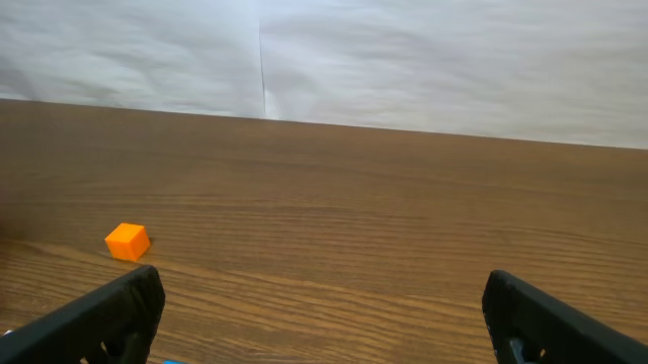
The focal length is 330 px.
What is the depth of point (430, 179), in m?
0.485
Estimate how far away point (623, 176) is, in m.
0.497
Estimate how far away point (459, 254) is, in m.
0.356
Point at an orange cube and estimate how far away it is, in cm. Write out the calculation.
Location: (127, 241)
Edges: (127, 223), (127, 259)
Size in the image = 259 - 223 = 36 px
Real size ~ 3.6 cm
Depth = focal length * real size / size in the image = 330 * 3.6 / 36 = 33.0 cm
